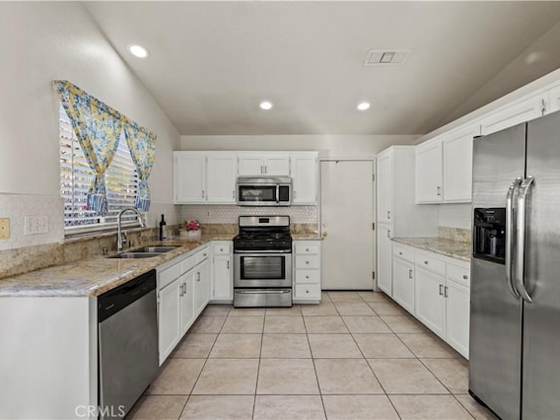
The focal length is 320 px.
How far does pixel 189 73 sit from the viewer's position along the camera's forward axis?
3354 mm

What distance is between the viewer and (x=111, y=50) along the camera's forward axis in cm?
288

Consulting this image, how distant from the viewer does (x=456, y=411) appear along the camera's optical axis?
2.03m

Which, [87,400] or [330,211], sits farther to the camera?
[330,211]

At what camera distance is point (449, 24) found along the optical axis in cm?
267

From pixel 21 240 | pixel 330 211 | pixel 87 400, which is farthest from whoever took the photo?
pixel 330 211

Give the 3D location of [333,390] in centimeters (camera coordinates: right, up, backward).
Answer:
(38, -128, -225)

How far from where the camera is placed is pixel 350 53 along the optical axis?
3045 millimetres

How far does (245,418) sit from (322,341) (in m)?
1.26

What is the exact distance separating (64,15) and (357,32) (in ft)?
7.45

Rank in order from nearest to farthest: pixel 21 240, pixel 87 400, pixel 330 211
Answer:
pixel 87 400
pixel 21 240
pixel 330 211

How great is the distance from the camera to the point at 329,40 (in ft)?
9.46

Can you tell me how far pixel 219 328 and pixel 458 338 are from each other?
7.46ft

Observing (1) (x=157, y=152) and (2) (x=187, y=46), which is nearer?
(2) (x=187, y=46)

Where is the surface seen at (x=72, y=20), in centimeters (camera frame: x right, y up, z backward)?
(-153, 140, -234)

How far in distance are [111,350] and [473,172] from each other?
2.40 metres

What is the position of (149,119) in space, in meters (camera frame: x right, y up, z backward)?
(-1.50, 1.04, -3.65)

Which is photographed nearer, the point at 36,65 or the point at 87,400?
the point at 87,400

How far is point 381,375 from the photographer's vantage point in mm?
2461

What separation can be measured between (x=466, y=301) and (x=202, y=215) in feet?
11.7

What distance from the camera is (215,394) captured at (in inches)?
87.1

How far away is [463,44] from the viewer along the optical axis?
2.90 m

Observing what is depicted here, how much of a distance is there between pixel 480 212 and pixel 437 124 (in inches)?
117
